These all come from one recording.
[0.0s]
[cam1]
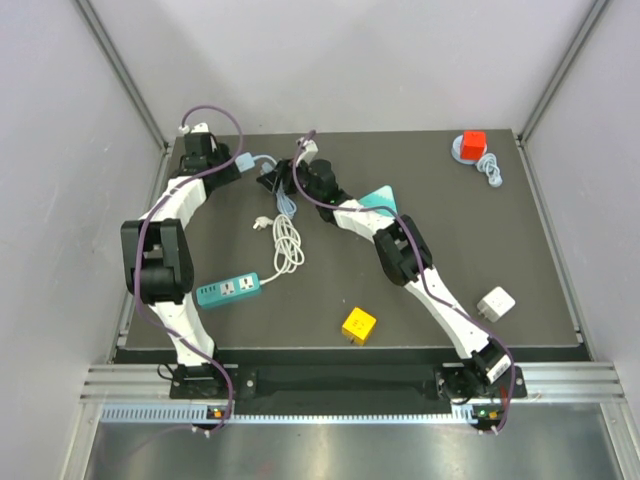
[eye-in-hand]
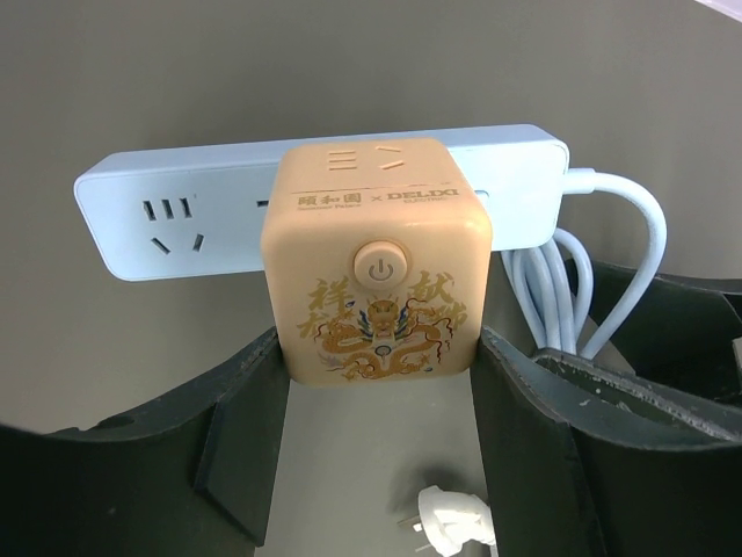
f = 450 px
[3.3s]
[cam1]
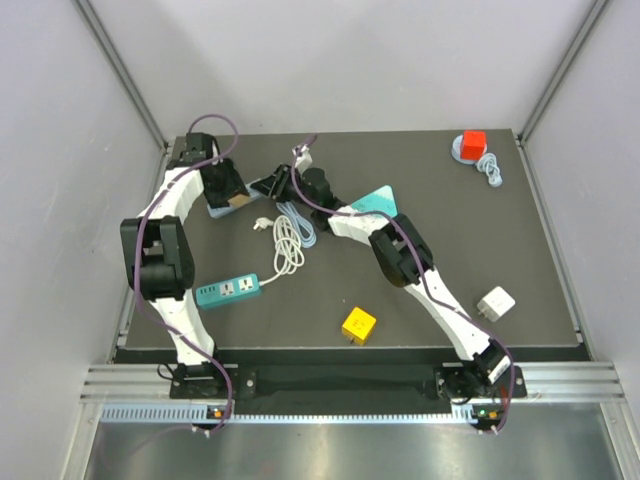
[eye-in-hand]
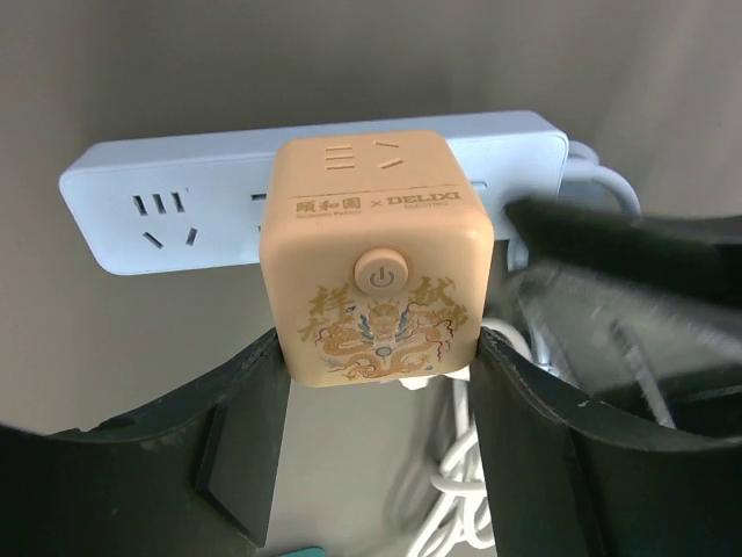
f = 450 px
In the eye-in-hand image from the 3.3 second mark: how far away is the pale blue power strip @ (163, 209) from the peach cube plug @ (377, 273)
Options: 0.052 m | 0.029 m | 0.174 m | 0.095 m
0.095 m
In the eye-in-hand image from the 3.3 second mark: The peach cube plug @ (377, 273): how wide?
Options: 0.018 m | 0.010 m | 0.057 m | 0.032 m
0.057 m
